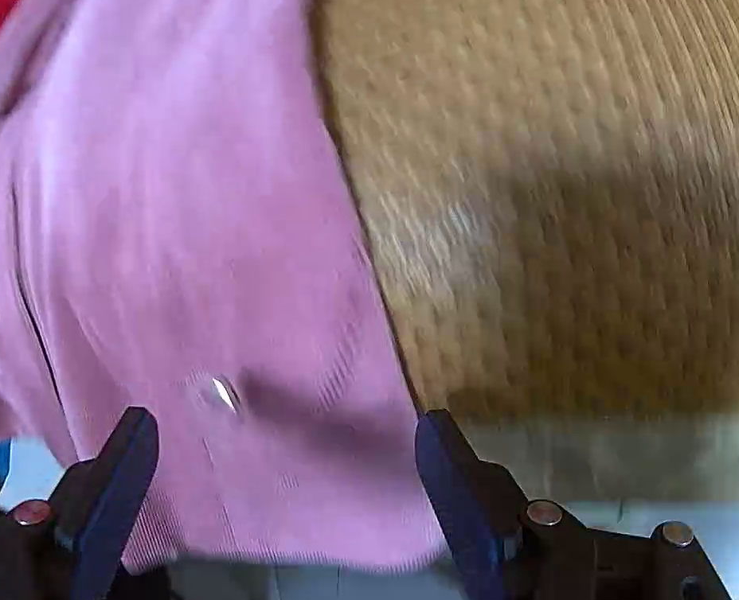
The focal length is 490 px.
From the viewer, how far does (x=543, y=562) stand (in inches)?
2.65

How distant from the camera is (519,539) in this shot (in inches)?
2.89

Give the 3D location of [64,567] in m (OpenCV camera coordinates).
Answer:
(-0.047, 0.045, 0.059)

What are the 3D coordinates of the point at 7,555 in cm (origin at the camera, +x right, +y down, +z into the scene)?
(-5.4, 4.2, 5.3)

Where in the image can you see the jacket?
[154,169]

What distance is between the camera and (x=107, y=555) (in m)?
0.072

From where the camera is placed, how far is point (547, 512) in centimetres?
7.9

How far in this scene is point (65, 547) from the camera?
0.203 ft

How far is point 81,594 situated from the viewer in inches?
2.29

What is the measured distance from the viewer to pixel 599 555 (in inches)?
2.79

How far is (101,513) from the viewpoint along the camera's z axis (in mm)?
72
